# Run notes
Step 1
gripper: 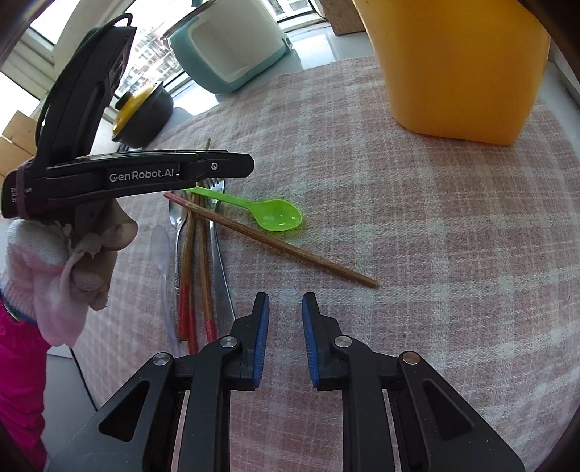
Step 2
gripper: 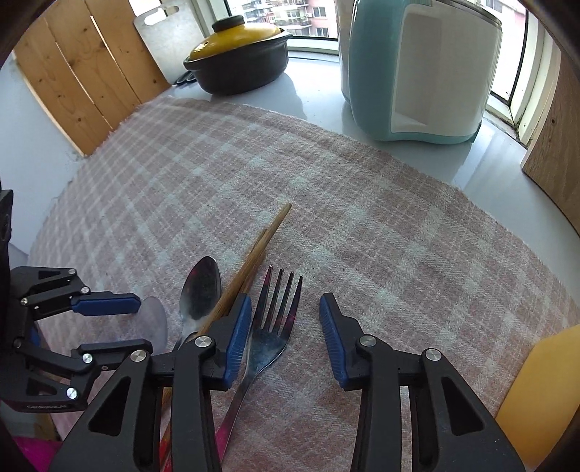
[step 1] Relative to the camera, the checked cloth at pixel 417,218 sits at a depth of 11.9 cm.
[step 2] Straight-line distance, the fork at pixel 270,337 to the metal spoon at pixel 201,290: 5.4 cm.
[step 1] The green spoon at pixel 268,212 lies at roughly 16.2 cm from the camera.
